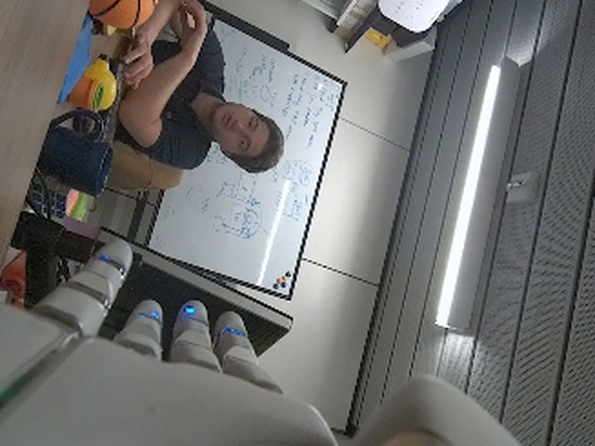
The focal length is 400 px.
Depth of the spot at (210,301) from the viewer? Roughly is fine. 0.70 m
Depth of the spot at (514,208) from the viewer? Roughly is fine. 1.80 m
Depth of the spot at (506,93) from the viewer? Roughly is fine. 2.01 m
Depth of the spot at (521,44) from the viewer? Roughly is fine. 2.11 m
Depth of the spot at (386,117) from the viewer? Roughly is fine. 2.68 m
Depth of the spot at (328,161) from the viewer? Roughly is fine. 2.50 m
